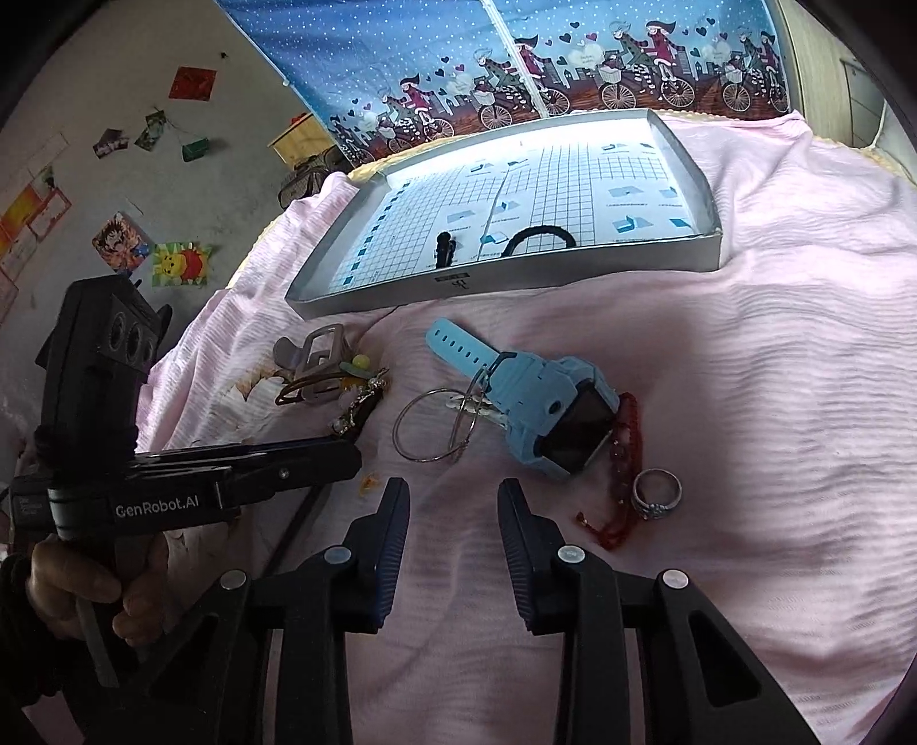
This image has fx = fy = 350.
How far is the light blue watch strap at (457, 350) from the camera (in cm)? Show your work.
Physical size ~ 2.0 cm
Edges: (448, 363), (470, 334)
Apparent size = sqrt((470 - 448)**2 + (363 - 334)**2) = 36 px
Depth = focal length * physical size / apparent size = 350 * 2.0 / 36 = 19.4 cm
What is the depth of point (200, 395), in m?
0.296
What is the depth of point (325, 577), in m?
0.068
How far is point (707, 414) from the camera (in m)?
0.120
